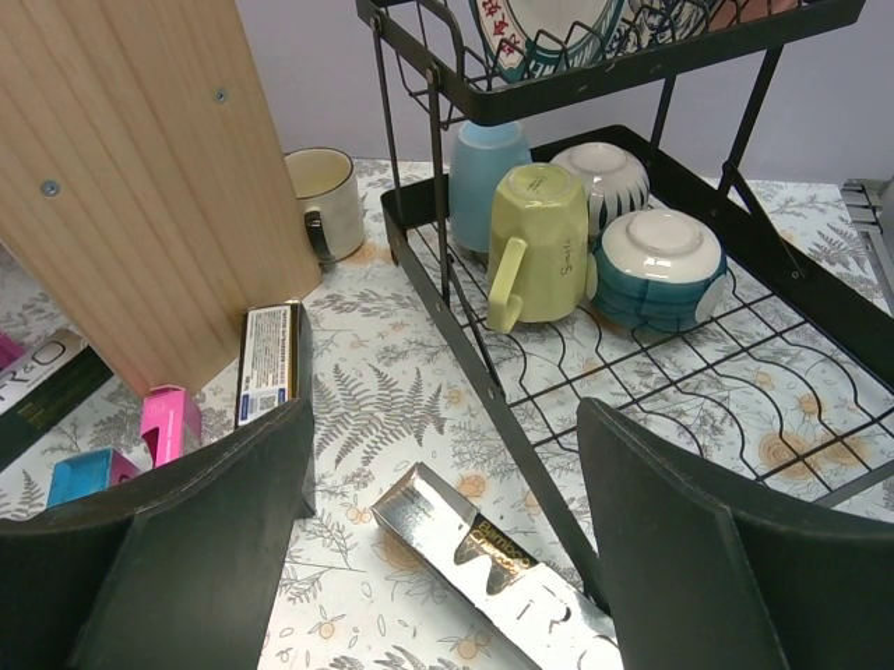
Q1. If the column index for the white mug at <324, 180> were accidentally copied from the yellow mug at <541, 265>, would it be too large or too small, with columns numbered left to right?
A1. Too large

Q2. Going left to right through the image, is the white mug at <324, 180> the first of the yellow mug at <541, 265> and the white mug at <324, 180> you would count?
A2. Yes

